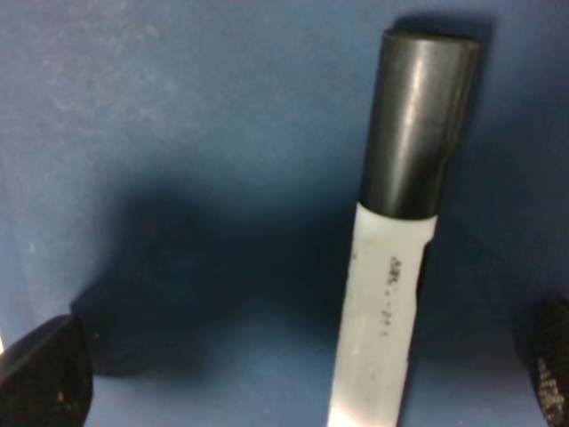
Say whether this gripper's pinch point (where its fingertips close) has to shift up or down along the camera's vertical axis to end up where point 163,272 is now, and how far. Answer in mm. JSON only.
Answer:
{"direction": "up", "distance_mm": 18}

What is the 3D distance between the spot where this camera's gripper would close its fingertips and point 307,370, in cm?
0.9

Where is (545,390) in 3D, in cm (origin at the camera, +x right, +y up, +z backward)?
(5.5, -3.8, -11.8)

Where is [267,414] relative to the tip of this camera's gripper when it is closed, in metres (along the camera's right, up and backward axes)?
(-0.009, -0.019, -0.011)

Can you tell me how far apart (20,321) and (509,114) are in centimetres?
11.6

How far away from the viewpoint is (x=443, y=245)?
0.114 meters

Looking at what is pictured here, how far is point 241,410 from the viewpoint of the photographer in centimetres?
13.5

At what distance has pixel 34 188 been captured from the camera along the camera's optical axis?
0.114 m

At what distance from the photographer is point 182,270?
0.120 meters

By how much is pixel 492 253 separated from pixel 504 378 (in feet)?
0.110

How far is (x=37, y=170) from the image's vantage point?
112 mm

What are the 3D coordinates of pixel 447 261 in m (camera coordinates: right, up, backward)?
(0.034, -0.009, -0.115)

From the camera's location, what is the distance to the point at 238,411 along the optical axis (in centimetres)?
13.5

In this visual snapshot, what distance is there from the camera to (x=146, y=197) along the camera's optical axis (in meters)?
0.113

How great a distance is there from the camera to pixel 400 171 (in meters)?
0.094

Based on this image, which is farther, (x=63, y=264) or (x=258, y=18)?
(x=63, y=264)

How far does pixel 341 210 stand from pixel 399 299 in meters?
0.022

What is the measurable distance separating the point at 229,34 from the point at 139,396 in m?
0.090

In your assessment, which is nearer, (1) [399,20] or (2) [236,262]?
(1) [399,20]

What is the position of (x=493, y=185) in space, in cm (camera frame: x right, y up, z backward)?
(4.1, 0.6, -10.8)

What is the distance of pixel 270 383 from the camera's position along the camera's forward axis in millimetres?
131

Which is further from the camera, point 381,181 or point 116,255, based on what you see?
point 116,255

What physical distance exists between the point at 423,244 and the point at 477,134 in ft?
0.078

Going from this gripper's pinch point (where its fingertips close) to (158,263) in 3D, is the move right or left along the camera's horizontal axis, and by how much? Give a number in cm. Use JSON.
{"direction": "left", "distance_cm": 3.2}
